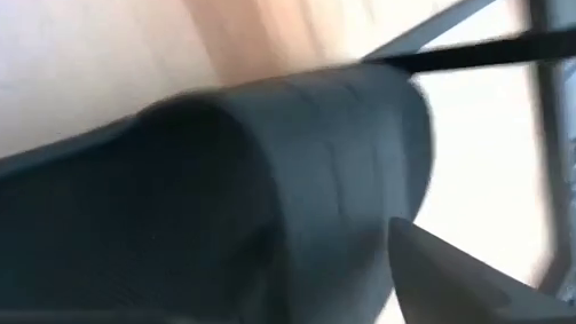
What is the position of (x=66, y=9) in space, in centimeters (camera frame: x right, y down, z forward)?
(-5.8, -4.0, 10.0)

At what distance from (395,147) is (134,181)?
0.257ft

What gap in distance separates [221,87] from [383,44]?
0.294ft

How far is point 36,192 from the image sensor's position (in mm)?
92

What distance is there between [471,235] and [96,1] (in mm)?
243

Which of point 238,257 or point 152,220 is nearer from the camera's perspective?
point 238,257

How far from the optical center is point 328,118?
10.1 cm

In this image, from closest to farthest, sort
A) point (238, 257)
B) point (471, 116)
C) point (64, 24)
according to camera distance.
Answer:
1. point (238, 257)
2. point (64, 24)
3. point (471, 116)

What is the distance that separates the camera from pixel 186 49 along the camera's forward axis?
0.392ft

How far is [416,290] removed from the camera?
0.083m

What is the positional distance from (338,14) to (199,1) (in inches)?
2.49

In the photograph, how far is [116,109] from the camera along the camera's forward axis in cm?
10.8

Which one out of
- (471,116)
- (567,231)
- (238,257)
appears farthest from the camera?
(567,231)

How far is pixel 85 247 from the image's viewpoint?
3.83 inches

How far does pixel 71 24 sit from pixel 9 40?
0.048ft

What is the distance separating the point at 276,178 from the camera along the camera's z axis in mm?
86

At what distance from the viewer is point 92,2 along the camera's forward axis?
0.103 meters

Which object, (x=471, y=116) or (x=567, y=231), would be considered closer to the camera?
(x=471, y=116)

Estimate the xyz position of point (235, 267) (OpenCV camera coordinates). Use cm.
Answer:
(-1.0, 2.1, 7.3)

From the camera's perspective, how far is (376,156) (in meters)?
0.109

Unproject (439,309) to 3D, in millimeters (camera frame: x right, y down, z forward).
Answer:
(30, 30, 72)
